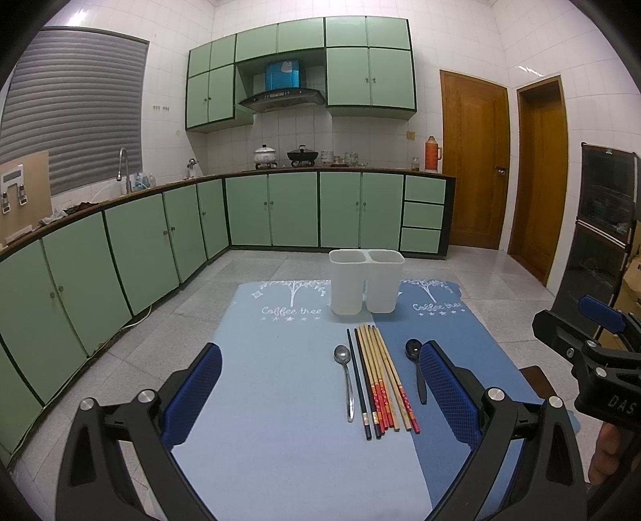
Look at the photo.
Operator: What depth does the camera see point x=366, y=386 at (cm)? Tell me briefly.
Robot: Point x=366, y=386 appears at a camera distance of 34.3 cm.
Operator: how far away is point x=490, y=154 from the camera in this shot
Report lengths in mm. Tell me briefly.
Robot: Measured from the camera, point x=490, y=154 is 2027 mm away.
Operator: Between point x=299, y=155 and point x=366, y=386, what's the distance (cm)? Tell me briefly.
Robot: Measured point to point, point x=299, y=155 and point x=366, y=386 are 221.9 cm apart.
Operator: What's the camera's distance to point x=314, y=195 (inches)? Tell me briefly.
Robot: The camera is separated from point x=314, y=195 by 82.2 in.
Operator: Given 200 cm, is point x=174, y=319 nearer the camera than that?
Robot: Yes.
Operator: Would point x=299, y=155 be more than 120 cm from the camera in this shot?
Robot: Yes.
